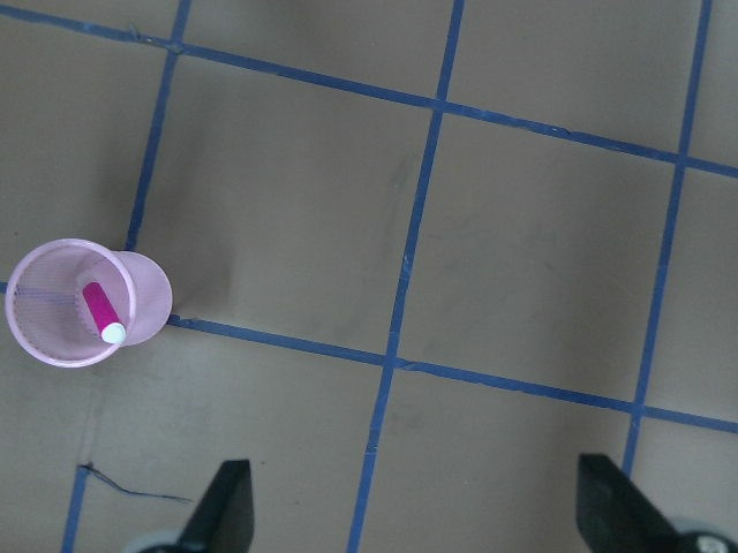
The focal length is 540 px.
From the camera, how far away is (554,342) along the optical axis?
1.640 feet

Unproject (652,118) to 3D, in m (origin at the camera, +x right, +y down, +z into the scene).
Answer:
(0.266, -0.151, 0.508)

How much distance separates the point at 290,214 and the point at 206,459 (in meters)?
0.231

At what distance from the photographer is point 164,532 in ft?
1.559

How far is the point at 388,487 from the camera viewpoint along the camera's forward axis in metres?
0.489

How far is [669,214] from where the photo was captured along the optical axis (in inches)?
20.00

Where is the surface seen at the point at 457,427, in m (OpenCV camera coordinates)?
(0.079, 0.139, 0.493)

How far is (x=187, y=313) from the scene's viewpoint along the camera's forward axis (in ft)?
1.570

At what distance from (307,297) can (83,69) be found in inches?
11.15

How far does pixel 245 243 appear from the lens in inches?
18.99

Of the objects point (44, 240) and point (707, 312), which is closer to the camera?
point (44, 240)

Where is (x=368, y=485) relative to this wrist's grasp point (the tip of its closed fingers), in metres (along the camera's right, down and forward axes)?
(-0.014, 0.132, 0.327)

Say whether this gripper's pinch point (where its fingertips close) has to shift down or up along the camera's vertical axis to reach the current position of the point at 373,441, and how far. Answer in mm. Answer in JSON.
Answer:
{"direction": "down", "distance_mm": 93}

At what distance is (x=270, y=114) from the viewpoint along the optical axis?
0.485m

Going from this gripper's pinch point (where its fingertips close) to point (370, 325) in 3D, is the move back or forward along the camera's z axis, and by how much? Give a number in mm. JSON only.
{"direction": "forward", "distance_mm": 329}

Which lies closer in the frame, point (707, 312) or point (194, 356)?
point (194, 356)

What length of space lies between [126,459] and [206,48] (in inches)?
14.69

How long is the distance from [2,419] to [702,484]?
0.644 m

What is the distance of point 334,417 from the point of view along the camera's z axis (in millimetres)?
486

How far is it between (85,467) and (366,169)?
1.192 ft

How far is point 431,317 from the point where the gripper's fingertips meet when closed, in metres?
0.336

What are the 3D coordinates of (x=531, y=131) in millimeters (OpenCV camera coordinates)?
(149, -135, 500)

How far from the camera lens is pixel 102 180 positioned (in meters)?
0.475

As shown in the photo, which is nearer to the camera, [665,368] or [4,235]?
[4,235]

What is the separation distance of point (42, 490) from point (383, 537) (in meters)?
0.305
